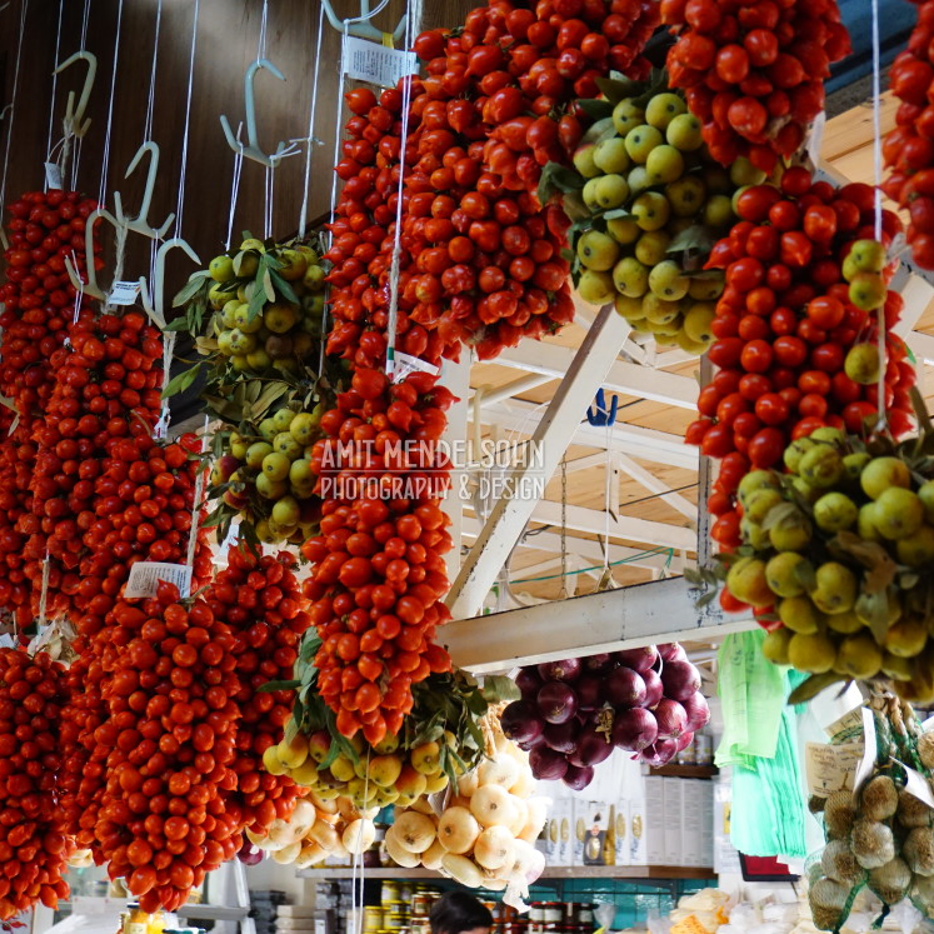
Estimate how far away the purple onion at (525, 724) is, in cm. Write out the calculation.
Endpoints: (508, 705), (537, 741)
Physical span ≈ 9.3 cm
Span in pixels = √((537 − 508)² + (741 − 705)²) = 46 px
Focal length ≈ 1320 px
Depth = focal length × physical span ÷ span in pixels = 1320 × 9.3 ÷ 46 = 266.9 cm
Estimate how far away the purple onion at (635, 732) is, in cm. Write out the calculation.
Endpoints: (612, 729), (658, 729)
Physical span ≈ 9.1 cm
Span in pixels = 658 − 612 = 46 px
Depth = focal length × physical span ÷ span in pixels = 1320 × 9.1 ÷ 46 = 261.1 cm
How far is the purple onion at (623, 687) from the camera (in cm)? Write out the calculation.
Endpoints: (625, 666), (625, 708)
Physical span ≈ 8.4 cm
Span in pixels = 708 − 666 = 42 px
Depth = focal length × physical span ÷ span in pixels = 1320 × 8.4 ÷ 42 = 264.0 cm
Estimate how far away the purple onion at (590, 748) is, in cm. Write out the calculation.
Endpoints: (594, 729), (576, 765)
Physical span ≈ 8.2 cm
Span in pixels = √((594 − 576)² + (765 − 729)²) = 40 px
Depth = focal length × physical span ÷ span in pixels = 1320 × 8.2 ÷ 40 = 270.6 cm
